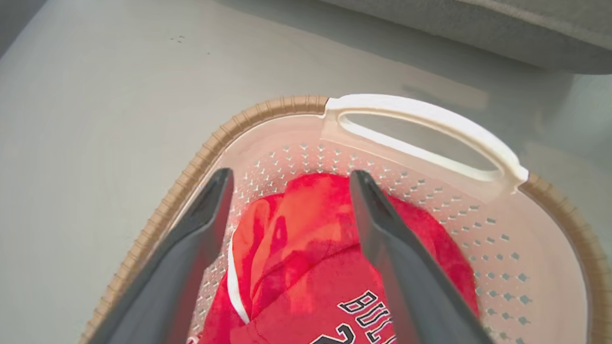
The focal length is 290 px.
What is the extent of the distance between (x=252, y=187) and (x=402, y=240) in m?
0.17

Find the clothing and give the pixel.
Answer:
(314, 297)

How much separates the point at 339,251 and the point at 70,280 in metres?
0.30

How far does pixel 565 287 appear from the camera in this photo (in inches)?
6.55

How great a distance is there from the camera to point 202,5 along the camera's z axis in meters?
0.40

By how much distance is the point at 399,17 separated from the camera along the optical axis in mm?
312

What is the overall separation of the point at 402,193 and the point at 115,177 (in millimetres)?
316

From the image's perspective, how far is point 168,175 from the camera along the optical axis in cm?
32.9

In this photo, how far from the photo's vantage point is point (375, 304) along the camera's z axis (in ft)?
0.71

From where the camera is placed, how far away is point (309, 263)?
21.3cm

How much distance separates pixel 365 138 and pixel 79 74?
1.357 ft

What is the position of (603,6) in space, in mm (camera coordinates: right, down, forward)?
(217, -120, 210)

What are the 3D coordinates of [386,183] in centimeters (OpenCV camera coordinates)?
(6.3, 0.9, 23.7)

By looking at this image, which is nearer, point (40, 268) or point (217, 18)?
point (40, 268)

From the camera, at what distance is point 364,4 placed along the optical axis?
30.9cm

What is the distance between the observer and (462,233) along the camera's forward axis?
23.4 centimetres

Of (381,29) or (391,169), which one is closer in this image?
(391,169)

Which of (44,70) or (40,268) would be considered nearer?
(40,268)
